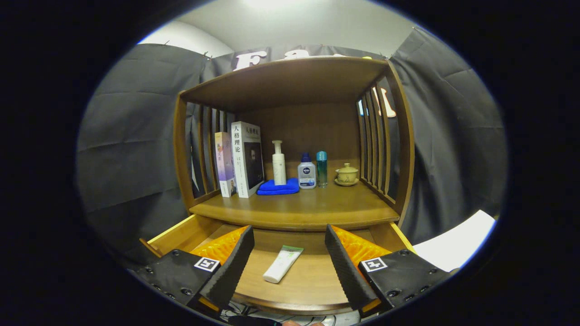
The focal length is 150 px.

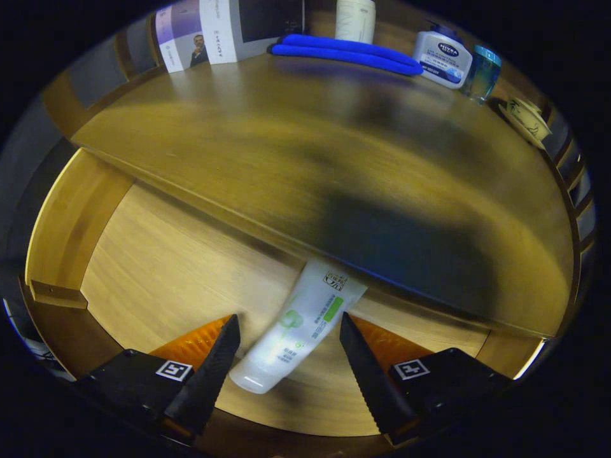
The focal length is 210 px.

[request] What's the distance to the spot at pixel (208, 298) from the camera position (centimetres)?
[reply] I'd estimate 15.4 cm.
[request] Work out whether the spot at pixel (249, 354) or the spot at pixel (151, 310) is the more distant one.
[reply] It's the spot at pixel (151, 310).
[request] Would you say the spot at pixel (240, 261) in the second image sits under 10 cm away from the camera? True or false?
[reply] false
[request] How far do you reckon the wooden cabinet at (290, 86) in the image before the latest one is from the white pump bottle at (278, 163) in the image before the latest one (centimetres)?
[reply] 29.9 cm
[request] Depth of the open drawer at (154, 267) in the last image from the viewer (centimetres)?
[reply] The depth is 16.1 cm.
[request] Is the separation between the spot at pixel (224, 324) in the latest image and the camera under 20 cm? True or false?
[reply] true
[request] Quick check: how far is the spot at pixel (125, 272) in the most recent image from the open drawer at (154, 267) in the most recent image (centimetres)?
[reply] They're about 4.8 cm apart.
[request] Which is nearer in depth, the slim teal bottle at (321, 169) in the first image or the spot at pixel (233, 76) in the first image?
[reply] The spot at pixel (233, 76) in the first image, it seems.
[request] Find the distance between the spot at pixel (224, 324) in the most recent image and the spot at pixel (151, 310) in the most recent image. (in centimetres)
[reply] About 10.2 cm.
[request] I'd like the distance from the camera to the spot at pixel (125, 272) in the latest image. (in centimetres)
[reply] 15.6 cm, roughly.
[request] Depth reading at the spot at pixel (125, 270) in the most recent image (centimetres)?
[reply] 15.7 cm from the camera.
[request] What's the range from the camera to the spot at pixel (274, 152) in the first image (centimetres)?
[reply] 62.5 cm.
